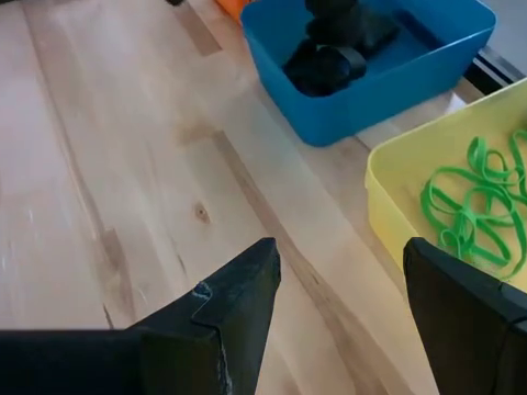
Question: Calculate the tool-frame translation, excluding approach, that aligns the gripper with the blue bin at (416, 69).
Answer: You'd move 68 mm to the right and 49 mm up.

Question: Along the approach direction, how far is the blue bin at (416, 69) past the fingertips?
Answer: 191 mm or so.

